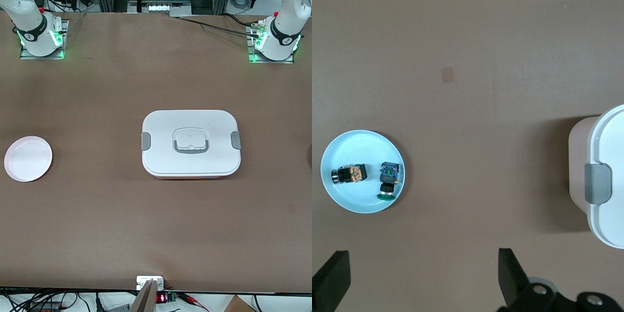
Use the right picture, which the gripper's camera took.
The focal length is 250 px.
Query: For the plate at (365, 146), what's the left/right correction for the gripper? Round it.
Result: About 0.16 m left.
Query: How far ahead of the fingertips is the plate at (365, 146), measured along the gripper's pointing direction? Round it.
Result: It's 0.39 m.
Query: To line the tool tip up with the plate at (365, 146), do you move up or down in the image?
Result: Needs to go up.
